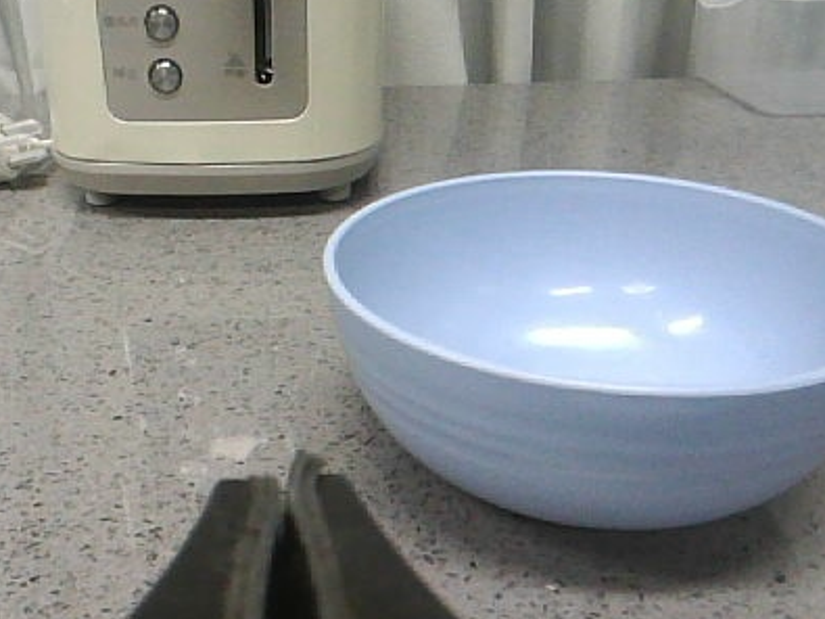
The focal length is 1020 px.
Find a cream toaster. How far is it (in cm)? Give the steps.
Location: (211, 21)
Edges: (42, 28), (381, 28)
Span in pixels = 381 - 42 = 339 px
Actual span ~ 13.8 cm
Depth = focal length * actual span / span in pixels = 1020 * 13.8 / 339 = 41.5 cm
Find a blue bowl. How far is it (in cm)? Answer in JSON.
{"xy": [623, 339], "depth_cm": 30.1}
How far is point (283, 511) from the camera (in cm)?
11.2
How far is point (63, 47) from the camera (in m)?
0.42
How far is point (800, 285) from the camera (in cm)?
26.8
